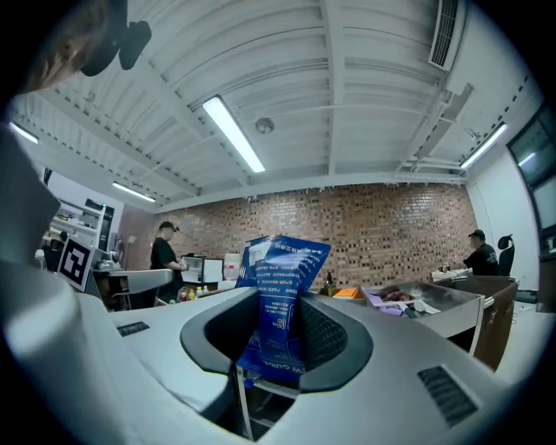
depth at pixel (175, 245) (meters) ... 4.41
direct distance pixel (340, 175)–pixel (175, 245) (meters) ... 5.89
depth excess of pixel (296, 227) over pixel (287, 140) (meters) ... 0.60
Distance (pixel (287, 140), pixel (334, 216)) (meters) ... 1.96
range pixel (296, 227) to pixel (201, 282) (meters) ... 2.68
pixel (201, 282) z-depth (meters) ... 2.90
